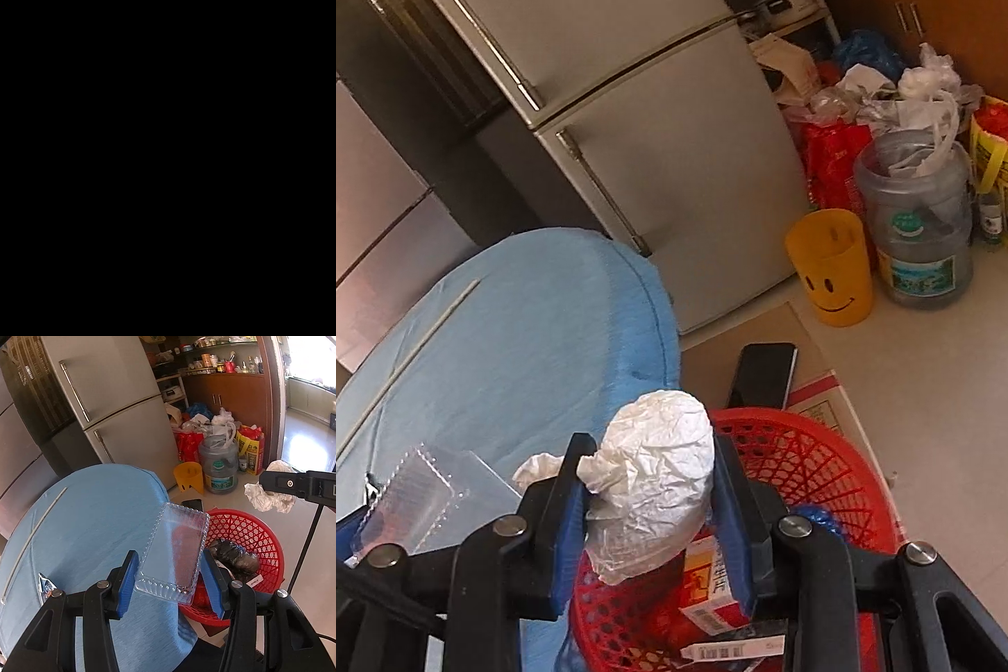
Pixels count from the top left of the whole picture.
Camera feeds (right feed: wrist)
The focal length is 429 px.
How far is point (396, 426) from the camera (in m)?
0.524
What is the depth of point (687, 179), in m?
0.927
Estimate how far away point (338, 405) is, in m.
0.778
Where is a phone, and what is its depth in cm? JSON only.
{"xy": [765, 374], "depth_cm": 48.4}
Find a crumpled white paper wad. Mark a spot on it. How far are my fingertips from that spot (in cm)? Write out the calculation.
Where the fingertips would meet: at (649, 449), depth ~ 12.9 cm
Crumpled white paper wad: at (656, 476), depth ~ 9.7 cm
Ahead = object depth - fingertip depth = 9.7 - 12.9 = -3.2 cm
Right of the fingertips ~ 0.1 cm
Down from the fingertips ~ -0.3 cm
Straight-line distance = sqrt(ahead**2 + right**2 + down**2) = sqrt((-3.2)**2 + 0.1**2 + (-0.3)**2) = 3.2 cm
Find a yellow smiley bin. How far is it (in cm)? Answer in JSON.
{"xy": [834, 267], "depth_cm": 86.0}
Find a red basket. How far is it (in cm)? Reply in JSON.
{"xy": [820, 468], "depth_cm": 29.6}
